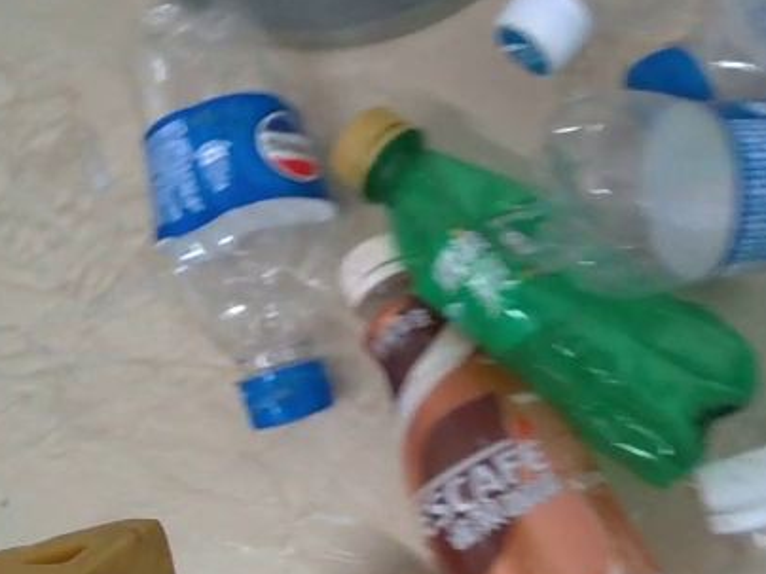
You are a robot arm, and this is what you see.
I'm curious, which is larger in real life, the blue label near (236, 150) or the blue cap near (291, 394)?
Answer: blue label
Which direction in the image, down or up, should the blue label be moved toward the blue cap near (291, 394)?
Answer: down
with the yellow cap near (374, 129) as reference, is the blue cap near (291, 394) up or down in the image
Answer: down
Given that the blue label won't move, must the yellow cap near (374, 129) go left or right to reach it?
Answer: left
